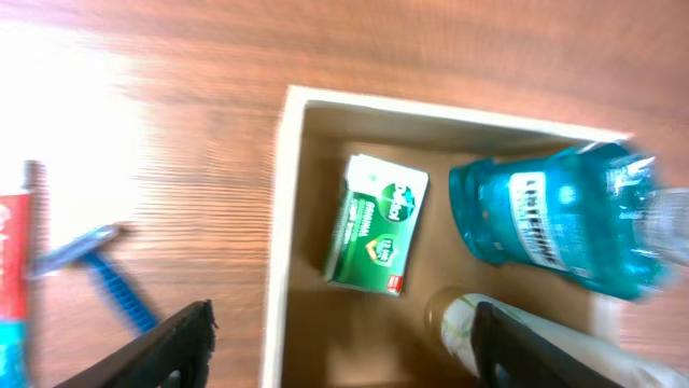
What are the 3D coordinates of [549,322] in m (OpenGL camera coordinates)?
(0.112, -0.070, -0.191)

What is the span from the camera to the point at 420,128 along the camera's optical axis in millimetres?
192

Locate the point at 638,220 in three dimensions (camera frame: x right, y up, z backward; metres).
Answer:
(0.125, -0.011, -0.148)

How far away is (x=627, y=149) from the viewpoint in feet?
0.53

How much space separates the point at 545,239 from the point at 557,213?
0.069ft

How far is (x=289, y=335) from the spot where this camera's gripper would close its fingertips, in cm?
17.0

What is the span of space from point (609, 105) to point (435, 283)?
0.781ft

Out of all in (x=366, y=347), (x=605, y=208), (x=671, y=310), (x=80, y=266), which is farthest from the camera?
(x=671, y=310)

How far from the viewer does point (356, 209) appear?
226mm

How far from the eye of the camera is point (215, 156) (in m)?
0.24

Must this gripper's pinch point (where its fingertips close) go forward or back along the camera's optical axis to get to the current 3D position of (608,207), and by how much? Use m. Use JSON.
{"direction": "forward", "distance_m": 0.060}

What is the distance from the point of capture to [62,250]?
208 mm

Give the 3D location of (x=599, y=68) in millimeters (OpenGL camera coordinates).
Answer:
(234, 117, -319)

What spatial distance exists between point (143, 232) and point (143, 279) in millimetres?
31

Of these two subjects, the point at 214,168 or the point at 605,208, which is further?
the point at 214,168

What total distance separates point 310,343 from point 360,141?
0.15 meters

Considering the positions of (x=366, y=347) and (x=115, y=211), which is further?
(x=366, y=347)

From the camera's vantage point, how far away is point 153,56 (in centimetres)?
22.7

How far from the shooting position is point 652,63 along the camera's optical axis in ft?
1.10

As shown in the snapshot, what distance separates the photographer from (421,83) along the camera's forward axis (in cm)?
27.4

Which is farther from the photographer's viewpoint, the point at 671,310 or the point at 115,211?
the point at 671,310

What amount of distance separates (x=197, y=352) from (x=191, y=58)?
8.14 inches

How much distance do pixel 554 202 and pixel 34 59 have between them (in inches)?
12.13

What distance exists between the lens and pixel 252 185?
9.52 inches

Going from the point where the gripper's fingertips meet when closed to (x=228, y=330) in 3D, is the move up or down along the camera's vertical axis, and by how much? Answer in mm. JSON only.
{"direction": "down", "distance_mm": 58}

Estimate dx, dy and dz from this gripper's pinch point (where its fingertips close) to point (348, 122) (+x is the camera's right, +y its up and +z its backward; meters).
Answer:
(0.002, 0.073, -0.094)

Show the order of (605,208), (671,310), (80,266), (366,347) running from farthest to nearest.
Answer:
(671,310) > (366,347) > (80,266) > (605,208)
